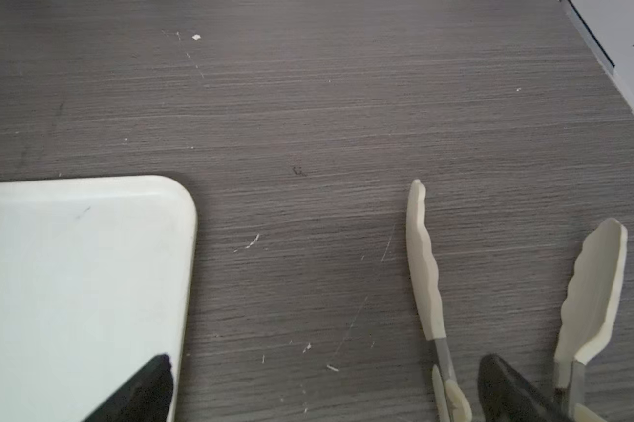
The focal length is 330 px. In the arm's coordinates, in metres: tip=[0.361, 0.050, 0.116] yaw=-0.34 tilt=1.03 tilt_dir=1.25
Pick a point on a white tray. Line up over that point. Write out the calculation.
White tray: at (34, 279)
Where the gripper would land: (329, 388)
Error right in the picture ≈ -0.183 m
Error up in the picture ≈ 0.056 m
Picture right, in the arm's axes = (cos(yaw), sin(yaw)) = (cos(-0.34), sin(-0.34)) = (0.943, -0.333)
Picture up, in the arm's axes = (-sin(yaw), cos(yaw)) = (0.333, 0.943)
Move = error right × picture right + error up × picture up = -0.183 × (0.943, -0.333) + 0.056 × (0.333, 0.943) = (-0.154, 0.114) m
Goal = tip + move = (0.361, 0.050) + (-0.154, 0.114) = (0.207, 0.164) m
Distance to move = √((-0.154)² + 0.114²) = 0.192 m
Lined up before moving (within 0.02 m)? 0.192 ≥ 0.02, so no
